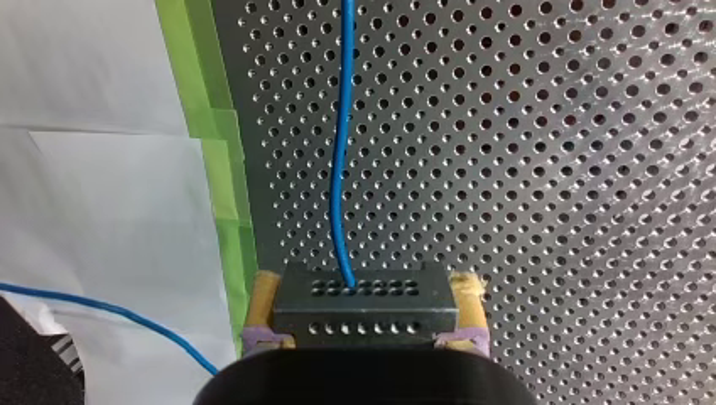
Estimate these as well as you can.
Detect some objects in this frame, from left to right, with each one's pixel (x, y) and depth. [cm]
white paper sheet: [66, 64]; 47.3 cm
white paper sheet: [120, 220]; 54.4 cm
green tape: [193, 48]; 42.9 cm

